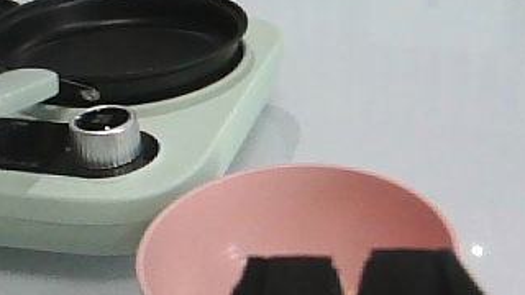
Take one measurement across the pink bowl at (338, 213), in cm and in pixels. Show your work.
Actual span ≈ 13.0 cm
Opposite edges: (144, 294), (420, 196)
Span in pixels = sqrt((420 - 144)^2 + (294 - 196)^2) = 293 px
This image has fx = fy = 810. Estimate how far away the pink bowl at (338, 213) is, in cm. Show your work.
Distance = focal length * actual span / span in pixels = 810 * 13.0 / 293 = 35.9 cm
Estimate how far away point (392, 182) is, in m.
0.379
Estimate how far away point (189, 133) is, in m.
0.425
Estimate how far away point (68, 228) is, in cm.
37.8
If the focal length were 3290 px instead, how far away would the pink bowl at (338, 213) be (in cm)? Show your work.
Distance = focal length * actual span / span in pixels = 3290 * 13.0 / 293 = 146.0 cm
